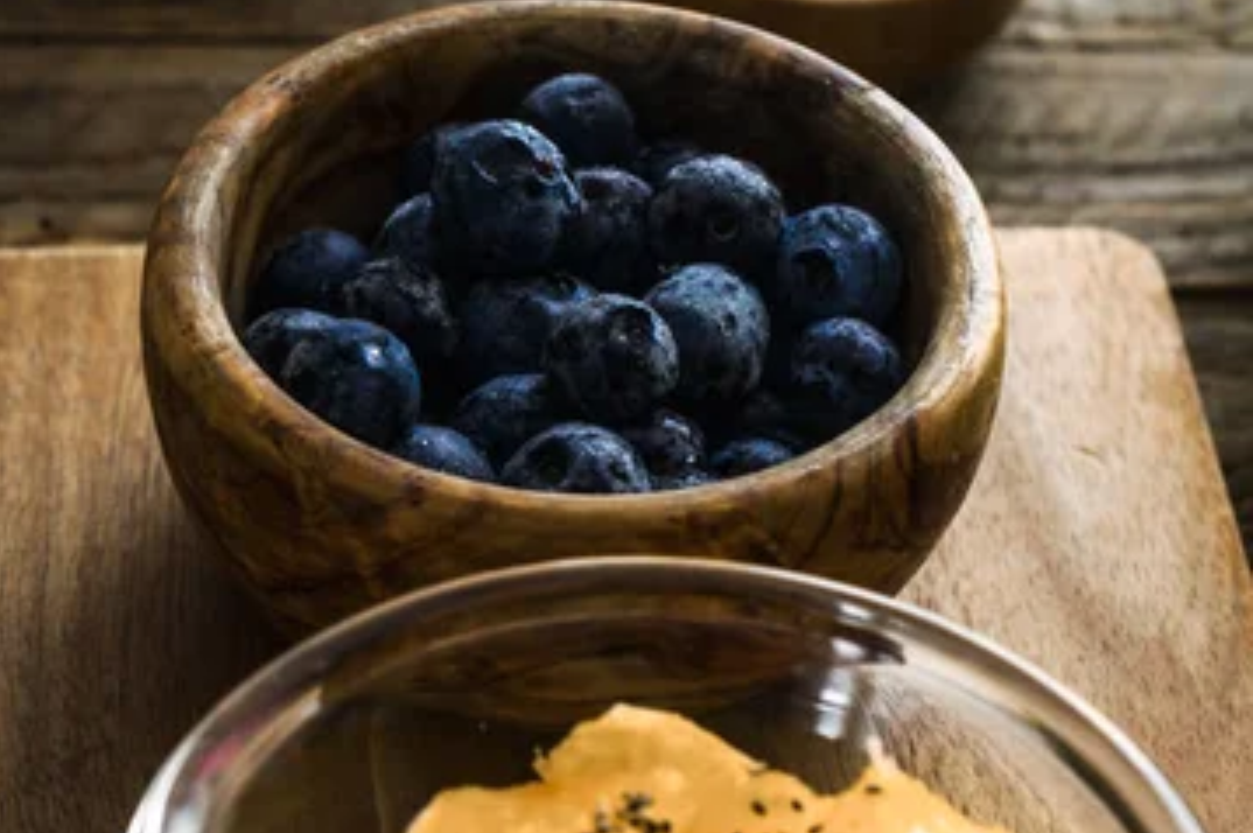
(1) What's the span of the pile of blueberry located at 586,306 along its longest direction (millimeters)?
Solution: 77 mm
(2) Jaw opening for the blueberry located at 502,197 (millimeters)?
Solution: 17 mm
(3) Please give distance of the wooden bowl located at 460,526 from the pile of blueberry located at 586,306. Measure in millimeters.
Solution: 39 mm
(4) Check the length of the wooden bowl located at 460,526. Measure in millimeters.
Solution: 101 mm
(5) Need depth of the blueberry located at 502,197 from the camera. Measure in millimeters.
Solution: 511 mm
